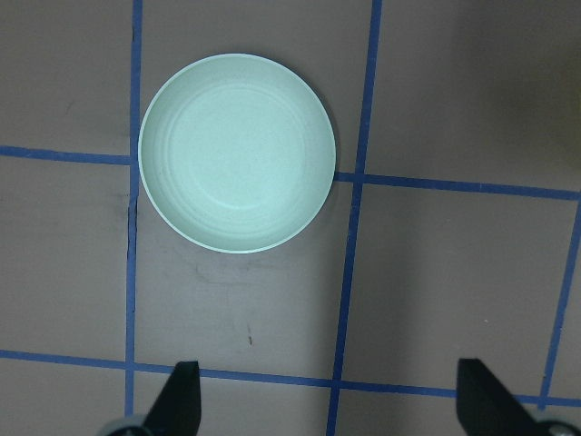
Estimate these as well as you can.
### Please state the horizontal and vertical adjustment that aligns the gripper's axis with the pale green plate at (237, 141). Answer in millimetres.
left by 72 millimetres, up by 110 millimetres

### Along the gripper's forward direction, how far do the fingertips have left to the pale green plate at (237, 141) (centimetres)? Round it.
30 centimetres

